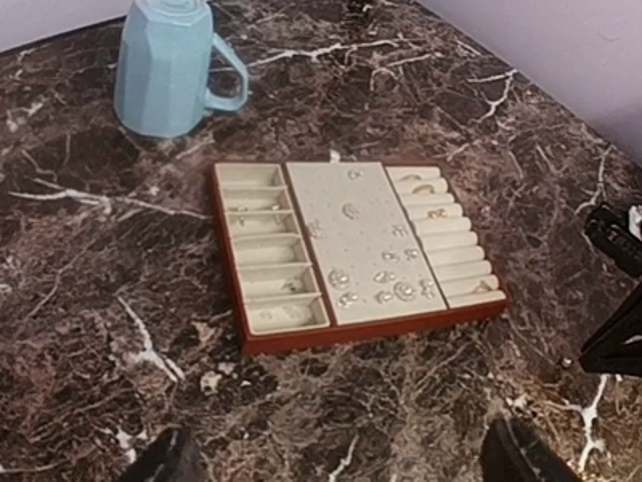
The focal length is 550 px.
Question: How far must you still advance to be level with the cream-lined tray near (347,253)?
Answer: 274 mm

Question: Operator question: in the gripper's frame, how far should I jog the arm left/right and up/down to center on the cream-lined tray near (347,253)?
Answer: right by 7 mm / down by 137 mm

